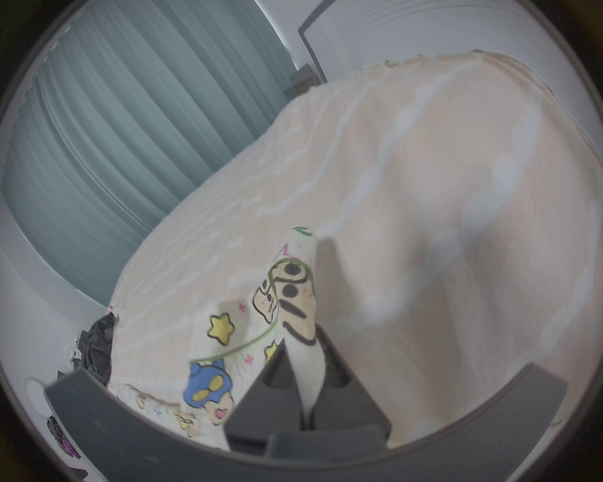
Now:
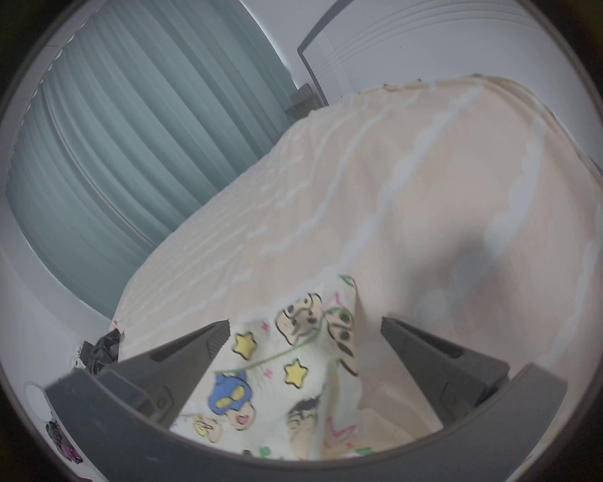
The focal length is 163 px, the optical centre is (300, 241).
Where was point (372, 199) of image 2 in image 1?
[373, 149]
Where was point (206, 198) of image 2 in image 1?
[202, 179]
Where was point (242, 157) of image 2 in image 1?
[240, 138]
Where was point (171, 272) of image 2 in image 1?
[165, 251]
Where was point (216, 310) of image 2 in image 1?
[208, 279]
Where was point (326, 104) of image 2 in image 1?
[326, 81]
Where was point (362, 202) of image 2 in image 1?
[363, 154]
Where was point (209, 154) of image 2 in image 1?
[206, 135]
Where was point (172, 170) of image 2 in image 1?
[168, 152]
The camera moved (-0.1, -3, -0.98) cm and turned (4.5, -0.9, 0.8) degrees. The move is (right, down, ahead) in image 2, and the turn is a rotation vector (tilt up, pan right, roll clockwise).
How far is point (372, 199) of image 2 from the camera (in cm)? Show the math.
Same point in image 1: (373, 149)
Lens distortion: too large to triangulate
Estimated depth ~ 12.7 cm
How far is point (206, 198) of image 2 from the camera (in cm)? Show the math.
Same point in image 1: (202, 179)
Lens distortion: too large to triangulate
Estimated depth ~ 115.3 cm
